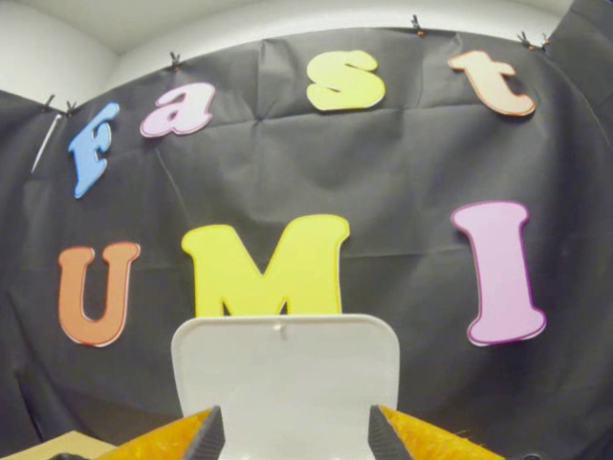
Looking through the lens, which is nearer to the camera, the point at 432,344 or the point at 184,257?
the point at 432,344

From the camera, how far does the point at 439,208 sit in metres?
0.554

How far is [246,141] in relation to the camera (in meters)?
0.663

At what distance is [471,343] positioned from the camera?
462mm

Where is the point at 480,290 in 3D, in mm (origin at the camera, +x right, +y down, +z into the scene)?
(317, 112, 482)

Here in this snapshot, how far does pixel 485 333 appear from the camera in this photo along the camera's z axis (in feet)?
1.503

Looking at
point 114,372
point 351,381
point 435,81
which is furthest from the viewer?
point 435,81

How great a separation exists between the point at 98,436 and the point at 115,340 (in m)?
0.389

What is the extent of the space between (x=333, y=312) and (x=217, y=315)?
22.7 centimetres

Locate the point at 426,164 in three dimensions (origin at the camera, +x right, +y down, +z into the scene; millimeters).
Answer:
(244, -161, 589)

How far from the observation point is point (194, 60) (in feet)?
2.653

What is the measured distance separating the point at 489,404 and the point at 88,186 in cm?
118.7

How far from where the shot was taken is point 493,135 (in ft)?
1.849

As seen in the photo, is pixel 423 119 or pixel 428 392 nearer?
pixel 428 392

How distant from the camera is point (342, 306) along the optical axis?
1.735ft

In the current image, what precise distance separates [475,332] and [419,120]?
514mm

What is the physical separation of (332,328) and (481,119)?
652mm

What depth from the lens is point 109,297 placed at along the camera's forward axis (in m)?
0.618

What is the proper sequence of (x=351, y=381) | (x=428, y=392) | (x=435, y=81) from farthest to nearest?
1. (x=435, y=81)
2. (x=428, y=392)
3. (x=351, y=381)

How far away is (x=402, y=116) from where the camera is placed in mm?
634

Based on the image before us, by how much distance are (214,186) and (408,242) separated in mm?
416

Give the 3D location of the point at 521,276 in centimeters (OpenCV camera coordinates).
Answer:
(40.3, 8.1, 46.5)
